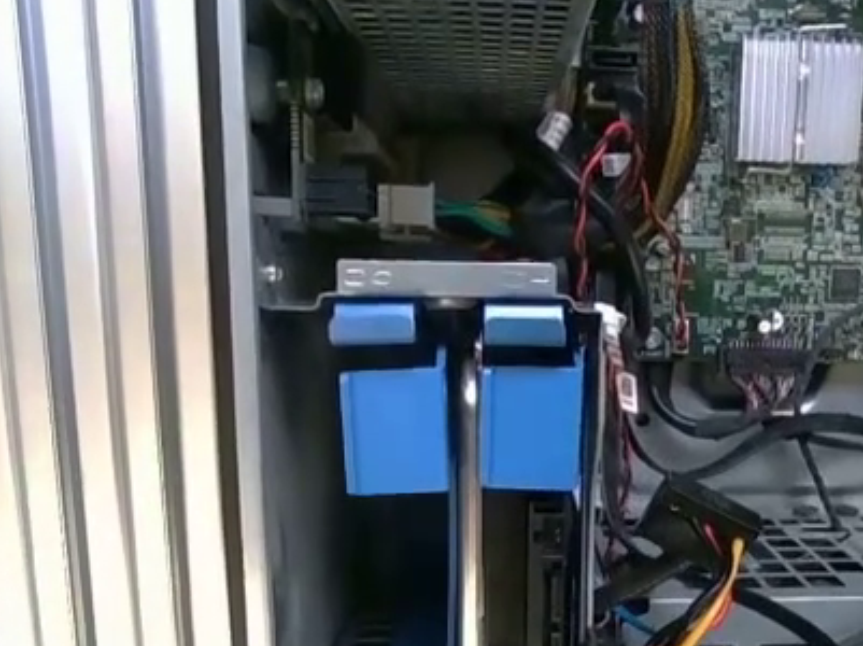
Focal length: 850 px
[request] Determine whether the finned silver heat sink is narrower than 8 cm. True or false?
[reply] True
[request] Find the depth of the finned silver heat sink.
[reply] 29.7 cm
